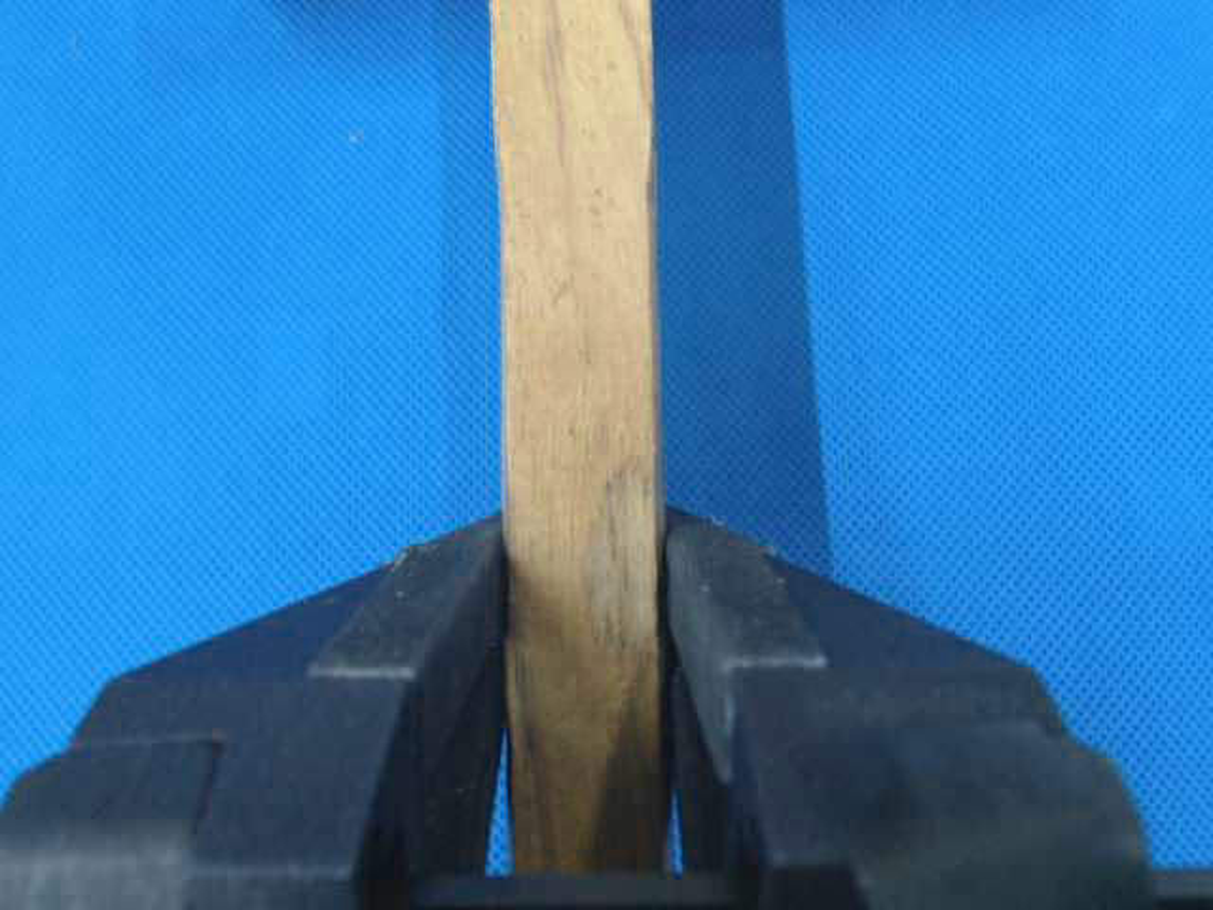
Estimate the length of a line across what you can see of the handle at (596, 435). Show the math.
Physical size ≈ 1.7 cm
Edge pixels: (503, 437), (658, 434)
Size in the image = √((658 - 503)² + (437 - 434)²) = 155 px
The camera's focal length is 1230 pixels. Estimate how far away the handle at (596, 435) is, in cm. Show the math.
Distance from the camera = focal length × physical size / size in the image = 1230 × 1.7 / 155 = 13.5 cm
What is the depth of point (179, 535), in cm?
17.5
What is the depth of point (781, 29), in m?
0.187
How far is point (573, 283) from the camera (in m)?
0.132
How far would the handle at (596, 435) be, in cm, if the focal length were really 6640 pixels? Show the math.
Distance from the camera = focal length × physical size / size in the image = 6640 × 1.7 / 155 = 72.8 cm
